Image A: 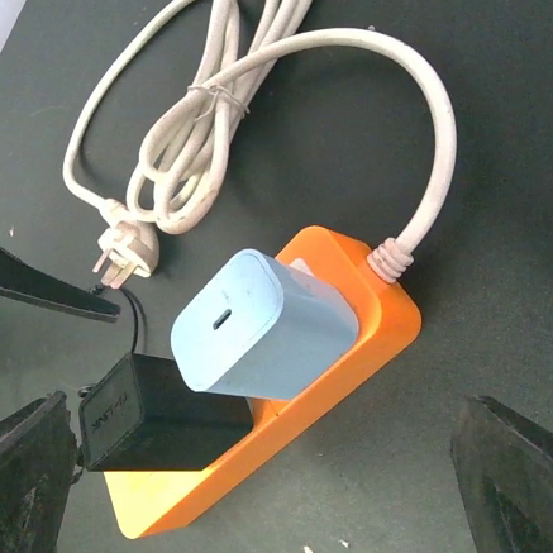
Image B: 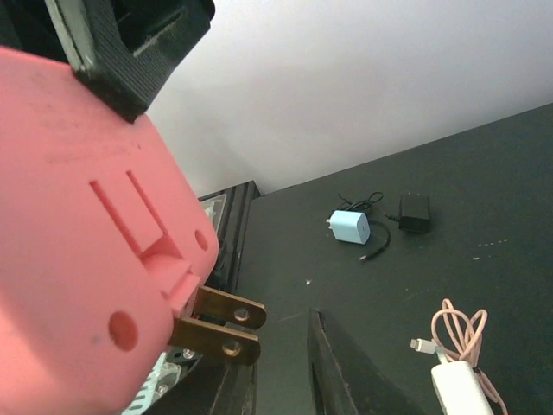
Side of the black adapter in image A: left.
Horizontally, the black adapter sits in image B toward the right.
